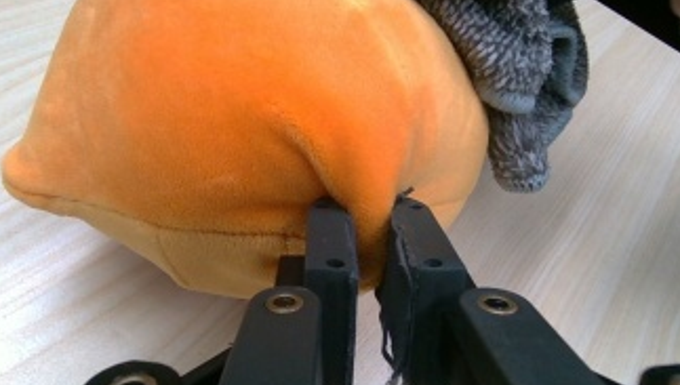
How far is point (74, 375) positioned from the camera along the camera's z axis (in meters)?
0.139

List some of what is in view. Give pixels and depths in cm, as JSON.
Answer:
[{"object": "cloth", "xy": [514, 53], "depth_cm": 12.9}, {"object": "orange plush", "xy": [228, 116], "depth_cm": 8.6}]

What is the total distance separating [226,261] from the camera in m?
0.102

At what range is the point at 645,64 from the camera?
37.1 cm

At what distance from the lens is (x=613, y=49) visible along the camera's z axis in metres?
0.372

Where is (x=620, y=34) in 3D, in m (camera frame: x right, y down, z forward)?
(0.234, -0.132, 0.392)

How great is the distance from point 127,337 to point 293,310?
10.8 cm

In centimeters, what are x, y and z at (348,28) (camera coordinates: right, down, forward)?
(0.2, -3.1, 8.7)

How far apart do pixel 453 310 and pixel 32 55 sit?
0.751 feet

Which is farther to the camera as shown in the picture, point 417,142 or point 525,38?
point 525,38

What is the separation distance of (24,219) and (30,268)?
2.1 cm

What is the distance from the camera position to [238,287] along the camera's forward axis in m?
0.112

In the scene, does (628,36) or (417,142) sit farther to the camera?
(628,36)

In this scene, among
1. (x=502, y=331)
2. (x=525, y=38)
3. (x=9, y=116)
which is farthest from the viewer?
(x=9, y=116)

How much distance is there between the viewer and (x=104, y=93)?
88 millimetres

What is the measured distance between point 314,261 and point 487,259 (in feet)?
0.504

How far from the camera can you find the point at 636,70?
14.24 inches

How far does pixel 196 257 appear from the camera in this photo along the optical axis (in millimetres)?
102
